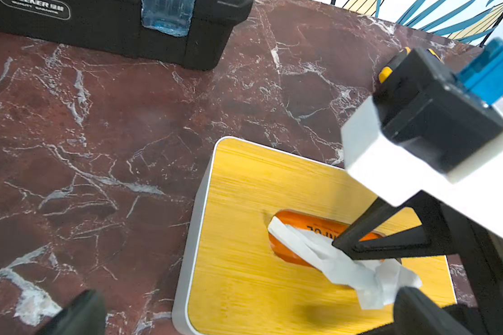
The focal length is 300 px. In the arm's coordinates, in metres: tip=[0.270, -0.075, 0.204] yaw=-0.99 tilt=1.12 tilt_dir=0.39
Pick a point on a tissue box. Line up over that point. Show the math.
Tissue box: pixel (251, 298)
Going straight down, the gripper lands at: (184, 325)
Offset right in the picture ~ 0.040 m
Offset up in the picture ~ 0.015 m
Picture right, in the arm's axes = (cos(yaw), sin(yaw)) = (cos(-0.99), sin(-0.99)) = (0.549, -0.836)
Picture up, in the arm's axes = (-sin(yaw), cos(yaw)) = (0.836, 0.549)
Move = offset right * picture right + offset up * picture up = 0.040 * (0.549, -0.836) + 0.015 * (0.836, 0.549) = (0.035, -0.025) m
Goal = tip + move = (0.270, -0.075) + (0.035, -0.025) = (0.305, -0.100) m
Length of the move = sqrt(0.035**2 + (-0.025)**2) = 0.043 m
Lined up before the move (within 0.02 m)? 0.043 >= 0.02, so no
